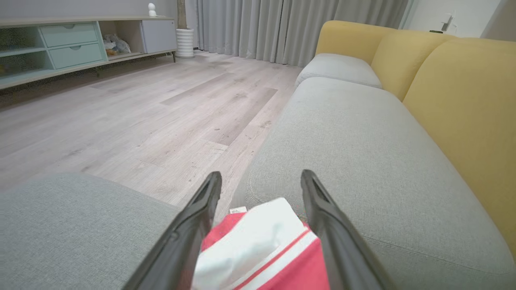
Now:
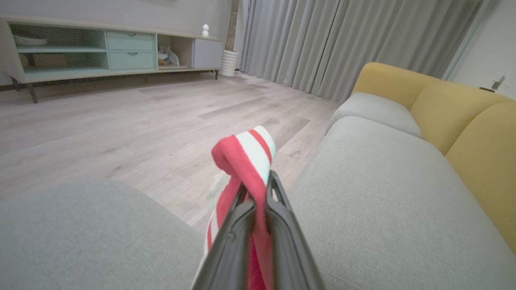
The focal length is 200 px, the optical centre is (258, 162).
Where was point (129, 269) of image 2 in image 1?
[97, 239]
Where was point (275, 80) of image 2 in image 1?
[237, 54]
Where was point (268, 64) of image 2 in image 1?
[227, 37]
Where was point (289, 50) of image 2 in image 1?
[246, 19]
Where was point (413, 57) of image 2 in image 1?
[369, 11]
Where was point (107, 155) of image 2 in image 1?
[72, 158]
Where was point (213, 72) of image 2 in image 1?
[170, 55]
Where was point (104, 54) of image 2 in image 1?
[44, 53]
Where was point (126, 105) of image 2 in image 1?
[81, 104]
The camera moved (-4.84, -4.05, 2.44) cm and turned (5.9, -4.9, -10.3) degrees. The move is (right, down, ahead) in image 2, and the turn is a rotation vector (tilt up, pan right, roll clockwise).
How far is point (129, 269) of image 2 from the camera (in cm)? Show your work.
In image 1: (97, 239)
Lens distortion: small
Without the rotation = (97, 239) rotated by (-5.9, 4.9, 10.3) degrees = (106, 229)
Shift in y = 229 − 269 = -40 px
Pixels from centre = 229 − 162 = 67 px
Depth = (focal length × move down − pixels from centre × move ahead) ÷ shift = (200 × (-4.05) − 67 × 2.44) ÷ (-40) = (-810 − 163.48) ÷ (-40) = -973.48 ÷ (-40) = 24.3 cm
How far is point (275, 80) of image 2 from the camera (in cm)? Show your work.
In image 1: (237, 54)
Lens distortion: small
Without the rotation = (237, 54) rotated by (-5.9, 4.9, 10.3) degrees = (272, 79)
Shift in x = 272 − 275 = -3 px, too small to triangulate
Estimated depth ≈ 341.0 cm
